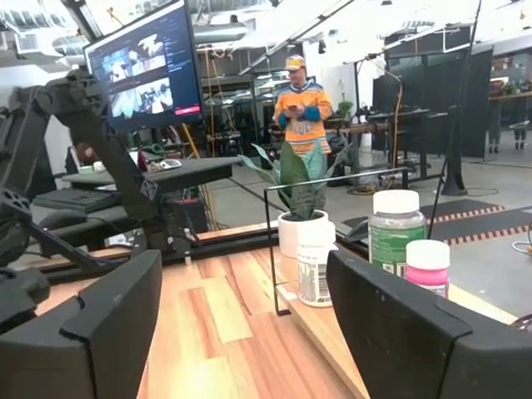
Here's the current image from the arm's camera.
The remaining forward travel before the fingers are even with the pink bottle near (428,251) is 21 centimeters.
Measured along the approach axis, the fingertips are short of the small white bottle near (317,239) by 27 centimeters.
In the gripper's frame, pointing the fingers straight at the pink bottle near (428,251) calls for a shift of 20 centimeters right and 11 centimeters down.
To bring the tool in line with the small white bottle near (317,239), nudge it right.
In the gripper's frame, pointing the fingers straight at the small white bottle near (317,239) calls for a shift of 10 centimeters right and 13 centimeters down.
